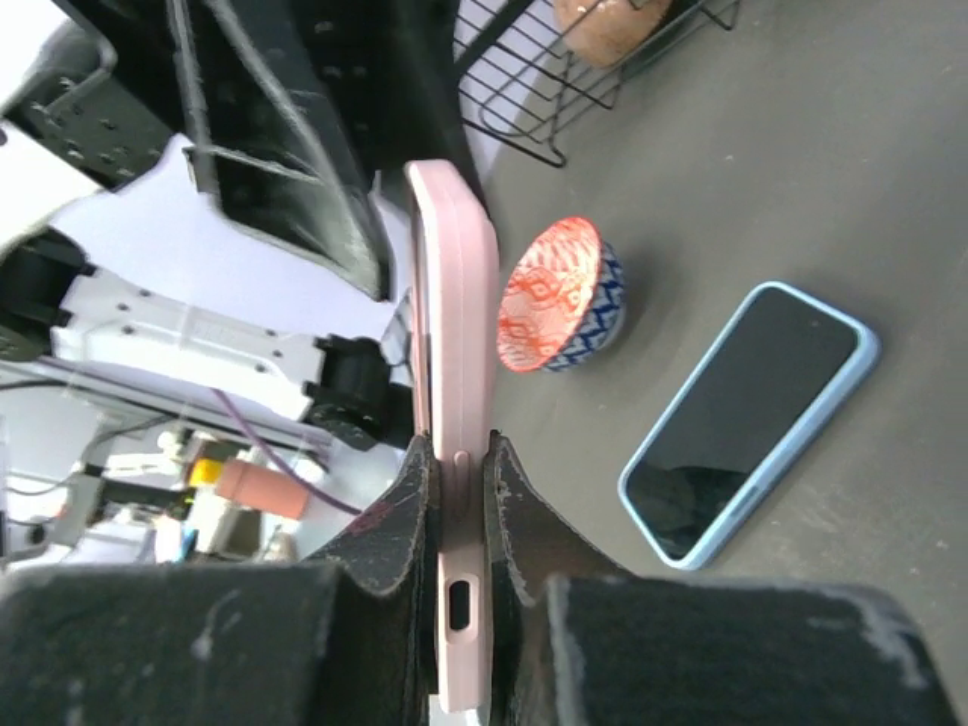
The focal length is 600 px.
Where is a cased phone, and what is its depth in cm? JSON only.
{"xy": [788, 356], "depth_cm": 29.0}
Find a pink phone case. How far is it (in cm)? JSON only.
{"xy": [456, 288], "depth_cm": 10.8}
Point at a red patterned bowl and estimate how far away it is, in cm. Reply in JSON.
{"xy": [563, 303], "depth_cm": 46.8}
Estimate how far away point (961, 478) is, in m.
0.222
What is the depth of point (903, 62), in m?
0.300
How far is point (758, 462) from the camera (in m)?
0.285
